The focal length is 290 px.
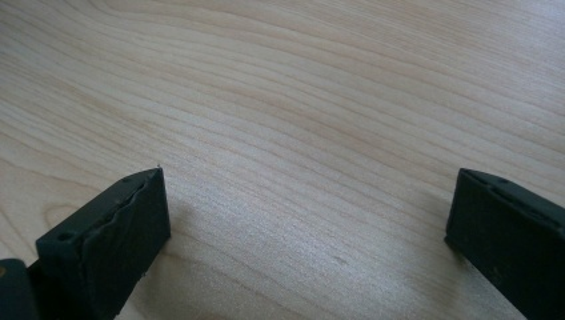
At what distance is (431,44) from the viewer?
134 mm

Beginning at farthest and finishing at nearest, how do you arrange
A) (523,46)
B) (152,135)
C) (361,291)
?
(523,46)
(152,135)
(361,291)

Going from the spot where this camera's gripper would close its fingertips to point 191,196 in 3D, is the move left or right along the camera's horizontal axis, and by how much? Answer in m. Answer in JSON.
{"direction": "left", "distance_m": 0.040}

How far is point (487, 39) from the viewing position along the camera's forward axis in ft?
0.443

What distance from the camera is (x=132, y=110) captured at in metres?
0.118

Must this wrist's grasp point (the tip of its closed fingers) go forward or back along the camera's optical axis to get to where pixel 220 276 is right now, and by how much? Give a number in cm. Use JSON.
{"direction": "back", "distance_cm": 2.3}

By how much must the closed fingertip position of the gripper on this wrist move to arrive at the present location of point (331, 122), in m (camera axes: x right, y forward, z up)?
(0.011, 0.002, 0.021)

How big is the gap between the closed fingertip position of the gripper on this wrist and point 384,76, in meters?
0.057

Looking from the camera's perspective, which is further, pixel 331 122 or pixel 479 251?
pixel 331 122

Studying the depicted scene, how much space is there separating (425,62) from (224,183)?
0.336 feet

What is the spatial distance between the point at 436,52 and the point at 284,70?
0.230 feet

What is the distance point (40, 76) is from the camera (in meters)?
0.127

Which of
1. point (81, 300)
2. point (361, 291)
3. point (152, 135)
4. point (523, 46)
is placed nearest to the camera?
point (81, 300)

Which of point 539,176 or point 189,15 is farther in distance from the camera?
point 189,15

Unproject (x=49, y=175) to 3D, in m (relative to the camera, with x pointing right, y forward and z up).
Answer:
(-0.085, 0.105, -0.006)

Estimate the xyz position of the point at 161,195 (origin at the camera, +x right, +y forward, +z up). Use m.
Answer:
(-0.033, 0.080, -0.010)

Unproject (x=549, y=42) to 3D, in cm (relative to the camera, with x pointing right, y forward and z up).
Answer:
(12.4, 13.4, 5.5)

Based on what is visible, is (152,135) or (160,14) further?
(160,14)

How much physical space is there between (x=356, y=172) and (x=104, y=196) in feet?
0.255

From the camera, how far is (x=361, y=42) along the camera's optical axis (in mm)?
135

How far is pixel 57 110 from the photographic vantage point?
11.8 centimetres

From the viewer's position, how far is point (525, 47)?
13.2cm

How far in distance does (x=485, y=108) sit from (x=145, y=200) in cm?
12.9

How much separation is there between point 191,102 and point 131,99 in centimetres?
2.6

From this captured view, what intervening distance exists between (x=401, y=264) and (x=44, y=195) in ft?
0.404

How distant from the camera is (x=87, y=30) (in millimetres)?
140

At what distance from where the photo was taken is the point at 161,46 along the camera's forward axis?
0.442 feet
